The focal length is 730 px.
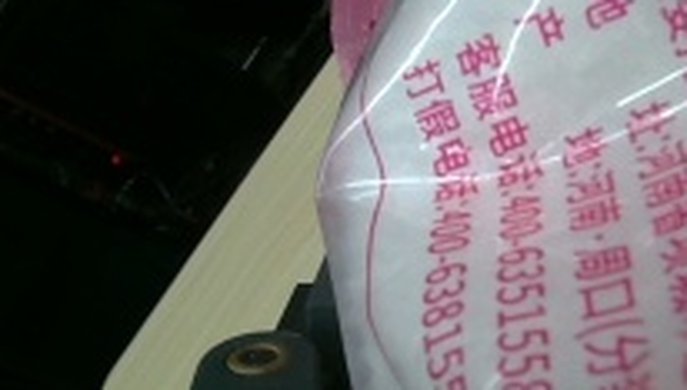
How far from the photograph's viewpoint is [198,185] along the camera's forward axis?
2.04 metres

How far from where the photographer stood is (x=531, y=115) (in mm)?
87

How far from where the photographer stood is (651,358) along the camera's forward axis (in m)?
0.06

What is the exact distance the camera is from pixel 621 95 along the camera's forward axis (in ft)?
0.27

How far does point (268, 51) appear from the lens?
6.899 ft

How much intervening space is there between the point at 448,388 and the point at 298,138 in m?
0.41

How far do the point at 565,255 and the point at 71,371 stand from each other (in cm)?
155.2

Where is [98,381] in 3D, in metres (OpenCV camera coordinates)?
(-0.470, 0.368, 1.502)

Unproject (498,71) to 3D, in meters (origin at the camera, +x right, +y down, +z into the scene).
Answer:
(0.019, -0.015, 0.089)

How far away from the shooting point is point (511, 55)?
0.291 ft

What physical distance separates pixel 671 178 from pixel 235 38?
1872 mm

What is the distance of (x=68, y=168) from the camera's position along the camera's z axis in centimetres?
196.3

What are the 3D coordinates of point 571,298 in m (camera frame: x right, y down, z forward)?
(0.023, 0.010, 0.069)

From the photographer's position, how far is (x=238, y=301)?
43.8 cm

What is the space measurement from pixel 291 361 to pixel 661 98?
0.05 m

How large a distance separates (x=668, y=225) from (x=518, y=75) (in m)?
0.03

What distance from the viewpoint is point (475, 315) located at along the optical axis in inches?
2.88
